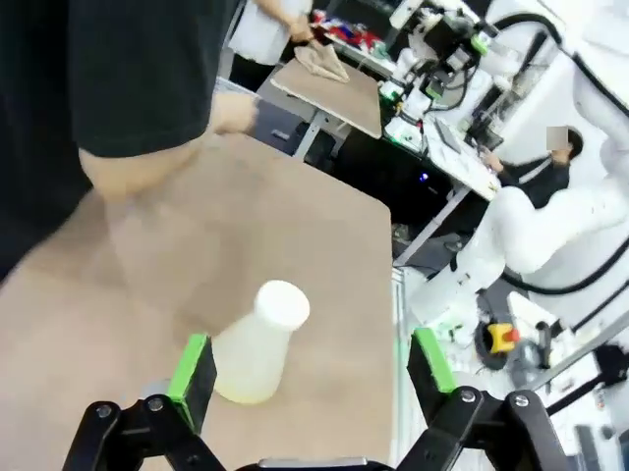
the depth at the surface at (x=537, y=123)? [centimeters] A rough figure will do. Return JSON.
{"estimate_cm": 351}
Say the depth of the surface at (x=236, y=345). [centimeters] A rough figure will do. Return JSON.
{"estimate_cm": 37}
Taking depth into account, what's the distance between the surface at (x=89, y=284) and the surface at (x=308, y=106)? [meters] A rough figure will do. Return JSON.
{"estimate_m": 3.63}
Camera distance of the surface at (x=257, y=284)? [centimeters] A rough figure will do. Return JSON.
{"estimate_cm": 57}
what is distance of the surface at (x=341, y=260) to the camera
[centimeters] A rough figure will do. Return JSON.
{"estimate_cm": 70}
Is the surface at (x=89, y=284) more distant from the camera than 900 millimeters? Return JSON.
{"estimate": false}
